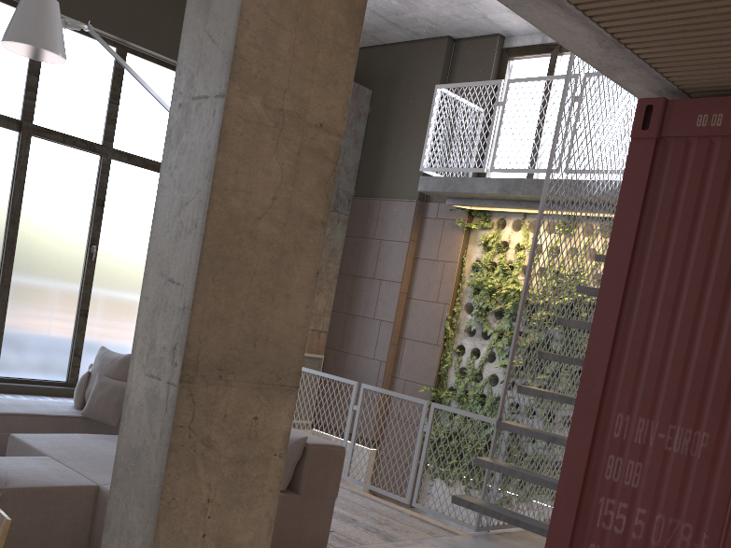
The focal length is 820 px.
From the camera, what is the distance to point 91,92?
33.1 ft

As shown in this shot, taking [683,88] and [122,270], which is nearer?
[683,88]

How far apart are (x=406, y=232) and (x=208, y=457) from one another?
25.1 ft

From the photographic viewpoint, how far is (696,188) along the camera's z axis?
4699 millimetres

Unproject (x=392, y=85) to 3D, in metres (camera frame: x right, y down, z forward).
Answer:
(0.35, -2.38, 10.93)

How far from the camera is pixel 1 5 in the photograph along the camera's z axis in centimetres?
934

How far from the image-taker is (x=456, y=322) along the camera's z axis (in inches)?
387

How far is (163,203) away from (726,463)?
321 cm

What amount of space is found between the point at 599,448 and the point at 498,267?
4860mm

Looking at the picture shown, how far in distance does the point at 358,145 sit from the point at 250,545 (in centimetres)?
856

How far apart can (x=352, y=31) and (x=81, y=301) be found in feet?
25.8

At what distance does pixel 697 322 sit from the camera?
455 centimetres

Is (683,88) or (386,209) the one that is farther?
(386,209)

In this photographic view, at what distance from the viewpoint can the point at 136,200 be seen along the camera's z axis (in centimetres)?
1058

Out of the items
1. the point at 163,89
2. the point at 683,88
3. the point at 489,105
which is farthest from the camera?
the point at 163,89

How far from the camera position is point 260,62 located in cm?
285

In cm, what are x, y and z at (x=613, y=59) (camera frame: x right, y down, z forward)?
(135, -115, 464)

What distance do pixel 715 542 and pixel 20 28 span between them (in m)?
5.55

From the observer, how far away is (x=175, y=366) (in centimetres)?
275

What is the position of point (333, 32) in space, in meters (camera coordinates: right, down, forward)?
(-0.11, -0.84, 3.06)

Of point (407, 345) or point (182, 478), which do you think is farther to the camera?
point (407, 345)

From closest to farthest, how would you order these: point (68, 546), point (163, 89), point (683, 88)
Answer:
point (68, 546)
point (683, 88)
point (163, 89)

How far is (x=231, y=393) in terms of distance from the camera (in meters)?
2.87
